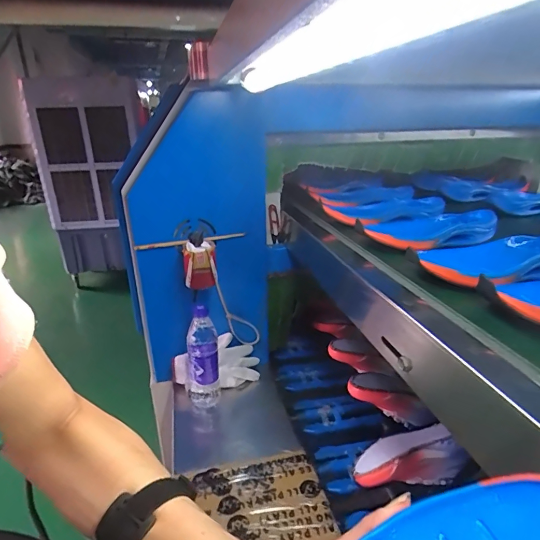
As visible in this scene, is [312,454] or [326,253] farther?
[312,454]

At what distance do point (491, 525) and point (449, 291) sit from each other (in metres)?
0.309

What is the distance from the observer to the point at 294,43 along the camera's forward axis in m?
0.422

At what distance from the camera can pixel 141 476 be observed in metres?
0.304

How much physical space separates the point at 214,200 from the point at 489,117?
3.061 ft

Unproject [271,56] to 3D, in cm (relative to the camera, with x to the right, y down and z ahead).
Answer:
(0.2, -27.3, 49.6)

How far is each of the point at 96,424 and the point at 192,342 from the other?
18.00 inches

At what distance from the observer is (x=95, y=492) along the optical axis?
0.300 metres

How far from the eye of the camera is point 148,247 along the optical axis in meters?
0.793

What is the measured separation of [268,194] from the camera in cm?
86.0

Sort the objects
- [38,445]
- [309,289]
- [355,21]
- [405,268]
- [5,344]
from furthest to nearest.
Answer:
1. [309,289]
2. [405,268]
3. [38,445]
4. [355,21]
5. [5,344]

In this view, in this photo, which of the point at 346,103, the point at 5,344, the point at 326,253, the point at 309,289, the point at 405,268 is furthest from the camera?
the point at 309,289

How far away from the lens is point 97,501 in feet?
0.974

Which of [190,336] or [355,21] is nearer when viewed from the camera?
[355,21]

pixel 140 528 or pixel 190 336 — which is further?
pixel 190 336

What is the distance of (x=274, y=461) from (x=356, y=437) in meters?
0.198

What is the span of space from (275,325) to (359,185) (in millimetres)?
419

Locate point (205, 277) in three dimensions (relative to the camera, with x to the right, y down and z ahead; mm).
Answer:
(-129, 15, 784)

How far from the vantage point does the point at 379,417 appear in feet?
2.715

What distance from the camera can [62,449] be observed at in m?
0.317

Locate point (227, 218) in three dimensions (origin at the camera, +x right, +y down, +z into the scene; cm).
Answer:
(-10.2, -12.4, 92.9)

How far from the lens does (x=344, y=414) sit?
0.845 meters

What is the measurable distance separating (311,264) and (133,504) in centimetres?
50.2
